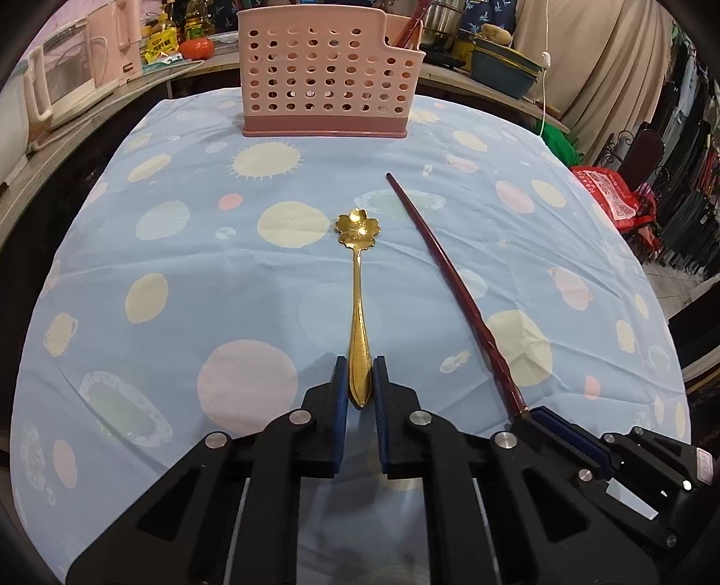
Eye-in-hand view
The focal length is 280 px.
<question>Compute the depth of the spot at pixel (335, 133) in camera coordinates. Report lengths in centimetres. Digits only.</question>
<answer>25.5</answer>
<question>Estimate how far the blue spotted tablecloth at (179, 279) lies from the pink perforated utensil basket at (324, 76) in the physical scene. Report lengths in centimetres. Digits only.</question>
<answer>22.1</answer>
<question>Compute the norm of the vector from the gold spoon at (358, 288) to the spot at pixel (221, 365). Report lengths in centimetres. Digits only.</question>
<answer>8.4</answer>
<question>Find which of the pink perforated utensil basket at (324, 76) and the gold spoon at (358, 288) lies farther from the camera.</question>
<answer>pink perforated utensil basket</answer>
